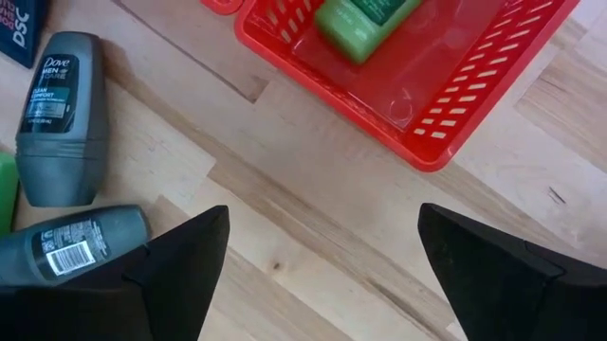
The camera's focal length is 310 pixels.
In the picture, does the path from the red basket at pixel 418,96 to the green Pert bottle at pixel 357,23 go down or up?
up
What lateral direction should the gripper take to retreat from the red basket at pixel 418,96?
left
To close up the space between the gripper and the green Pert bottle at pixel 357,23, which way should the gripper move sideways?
right
